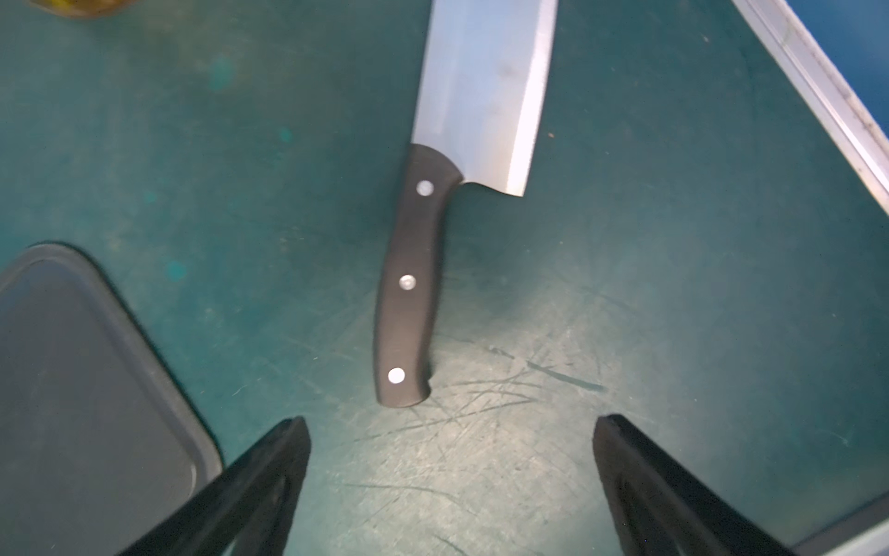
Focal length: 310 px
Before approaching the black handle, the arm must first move 2.2 cm to the left and 1.4 cm up.
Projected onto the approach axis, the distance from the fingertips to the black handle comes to 9.5 cm.
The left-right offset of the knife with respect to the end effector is 1.9 cm to the right.
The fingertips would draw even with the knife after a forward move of 14.2 cm.
